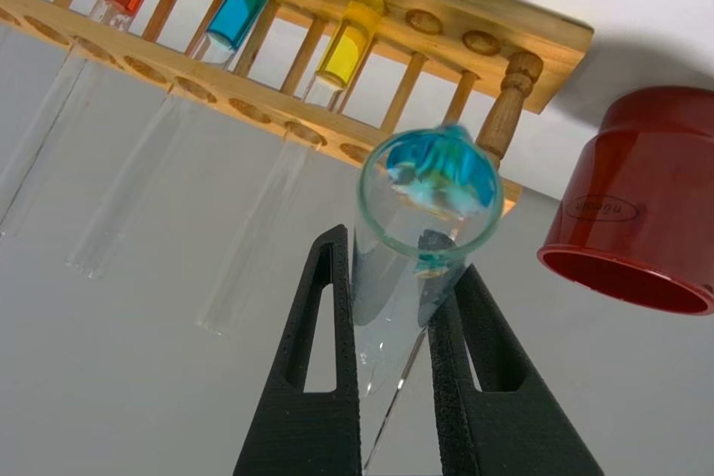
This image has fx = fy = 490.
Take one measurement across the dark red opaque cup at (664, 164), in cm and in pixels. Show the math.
Real size ≈ 11.4 cm
Edges: (621, 298), (690, 88)
Size in pixels = sqrt((690 - 621)^2 + (298 - 88)^2) = 221 px
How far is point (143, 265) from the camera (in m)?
0.45
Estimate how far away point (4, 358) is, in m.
0.45
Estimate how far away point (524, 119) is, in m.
0.31
